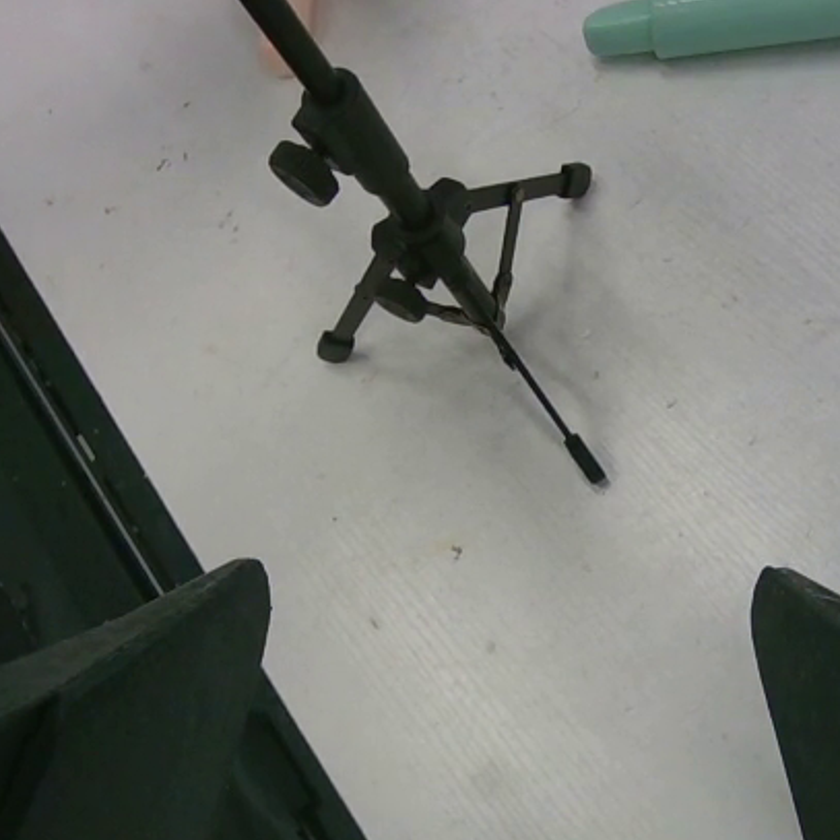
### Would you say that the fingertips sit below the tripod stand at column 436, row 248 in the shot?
yes

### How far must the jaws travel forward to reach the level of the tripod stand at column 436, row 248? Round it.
18 cm

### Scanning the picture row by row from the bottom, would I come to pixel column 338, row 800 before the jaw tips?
yes

